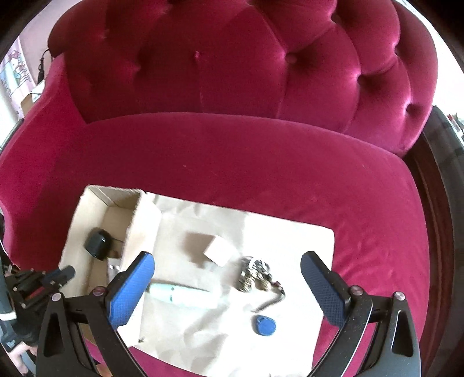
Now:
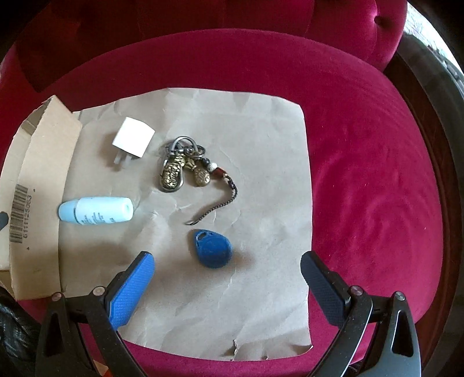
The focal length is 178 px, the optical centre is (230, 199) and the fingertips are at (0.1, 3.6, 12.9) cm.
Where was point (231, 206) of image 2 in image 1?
[280, 303]
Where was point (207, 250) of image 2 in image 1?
[263, 327]
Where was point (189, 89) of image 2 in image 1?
[261, 215]
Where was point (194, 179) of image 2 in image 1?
[260, 285]
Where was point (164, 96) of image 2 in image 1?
[242, 218]
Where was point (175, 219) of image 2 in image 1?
[246, 308]
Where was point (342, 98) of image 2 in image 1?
[364, 215]
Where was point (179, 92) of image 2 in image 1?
[254, 217]
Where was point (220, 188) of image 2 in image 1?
[275, 292]
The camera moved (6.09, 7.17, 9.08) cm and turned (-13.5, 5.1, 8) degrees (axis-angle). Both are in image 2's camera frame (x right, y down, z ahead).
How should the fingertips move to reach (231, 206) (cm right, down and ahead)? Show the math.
Same point in image 1: (280, 303)
Lens distortion: too large to triangulate
Estimated depth ~ 13.9 cm
Right of the camera = (x - centre x) * depth / focal length = (231 - 230) * 13.9 / 178 = 0.1 cm
Down from the camera = (y - centre y) * depth / focal length = (206 - 199) * 13.9 / 178 = 0.5 cm
From the fingertips = (right, down, depth) - fingertips = (0.1, 0.5, 13.9) - (0.1, 3.6, 12.9) = (0.0, -3.1, 1.0) cm
If I closed now, would that point be between the fingertips? no
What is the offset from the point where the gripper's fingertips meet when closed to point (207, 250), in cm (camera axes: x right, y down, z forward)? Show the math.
Same point in image 1: (263, 327)
Lens distortion: too large to triangulate
Estimated depth ~ 12.8 cm
Right of the camera = (x - centre x) * depth / focal length = (207 - 230) * 12.8 / 178 = -1.7 cm
Down from the camera = (y - centre y) * depth / focal length = (250 - 199) * 12.8 / 178 = 3.7 cm
From the fingertips = (right, down, depth) - fingertips = (-1.7, 3.7, 12.8) - (0.1, 3.6, 12.9) = (-1.8, 0.1, -0.1) cm
If I closed now, would that point be between the fingertips? yes
